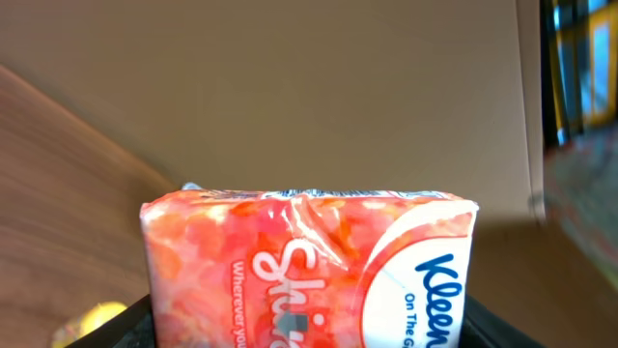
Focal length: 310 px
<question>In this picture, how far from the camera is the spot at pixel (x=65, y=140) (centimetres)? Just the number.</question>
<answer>53.8</answer>
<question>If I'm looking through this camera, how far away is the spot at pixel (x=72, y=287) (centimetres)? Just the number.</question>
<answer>44.9</answer>
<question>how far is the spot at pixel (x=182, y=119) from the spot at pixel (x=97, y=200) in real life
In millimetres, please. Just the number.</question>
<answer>209</answer>
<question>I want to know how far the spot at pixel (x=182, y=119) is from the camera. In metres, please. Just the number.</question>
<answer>0.618</answer>
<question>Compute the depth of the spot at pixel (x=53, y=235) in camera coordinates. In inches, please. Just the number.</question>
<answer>18.0</answer>
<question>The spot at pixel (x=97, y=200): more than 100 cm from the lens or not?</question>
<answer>No</answer>
